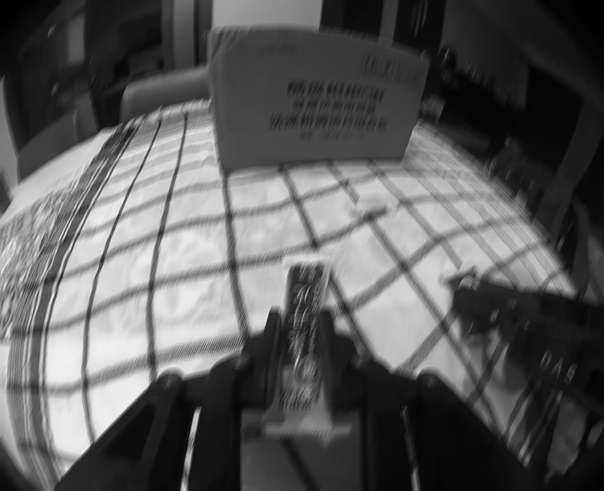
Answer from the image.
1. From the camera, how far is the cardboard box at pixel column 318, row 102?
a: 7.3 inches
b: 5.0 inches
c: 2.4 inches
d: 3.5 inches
a: 7.3 inches
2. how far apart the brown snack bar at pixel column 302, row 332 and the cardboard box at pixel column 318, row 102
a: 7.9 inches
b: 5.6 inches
a: 7.9 inches
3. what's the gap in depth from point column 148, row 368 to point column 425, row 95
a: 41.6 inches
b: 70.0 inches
b: 70.0 inches
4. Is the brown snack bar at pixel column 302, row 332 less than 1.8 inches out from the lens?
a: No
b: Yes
a: No
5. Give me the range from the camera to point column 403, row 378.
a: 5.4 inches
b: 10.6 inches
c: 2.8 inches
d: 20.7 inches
c: 2.8 inches
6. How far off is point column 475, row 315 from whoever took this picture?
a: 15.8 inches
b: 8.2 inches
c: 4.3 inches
c: 4.3 inches
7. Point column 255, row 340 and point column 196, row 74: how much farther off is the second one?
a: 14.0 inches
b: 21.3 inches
a: 14.0 inches
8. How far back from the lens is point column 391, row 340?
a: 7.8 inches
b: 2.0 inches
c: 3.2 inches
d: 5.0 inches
d: 5.0 inches
